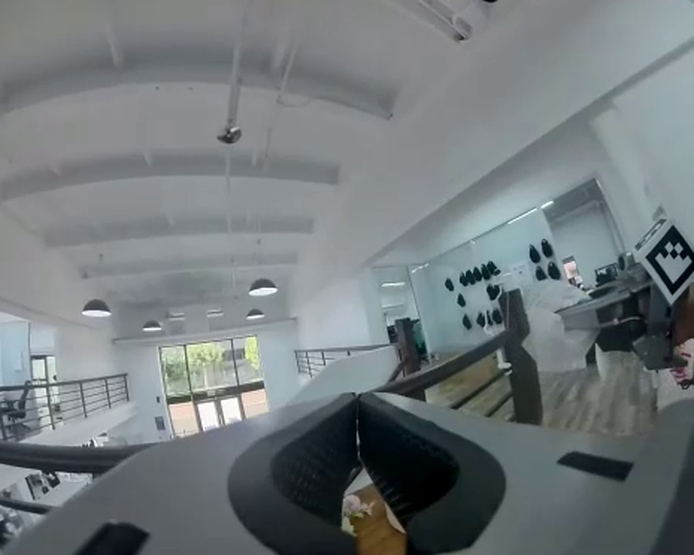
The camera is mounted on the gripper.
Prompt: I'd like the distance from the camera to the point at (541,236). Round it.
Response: 249 centimetres

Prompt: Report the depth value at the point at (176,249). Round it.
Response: 404 centimetres

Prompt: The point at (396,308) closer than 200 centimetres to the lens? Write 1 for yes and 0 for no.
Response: 0

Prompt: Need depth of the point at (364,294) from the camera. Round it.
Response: 365 centimetres

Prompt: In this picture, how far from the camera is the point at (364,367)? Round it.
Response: 222 centimetres

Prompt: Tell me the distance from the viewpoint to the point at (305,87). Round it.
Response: 181 centimetres

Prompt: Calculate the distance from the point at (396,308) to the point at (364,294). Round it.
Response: 189 centimetres

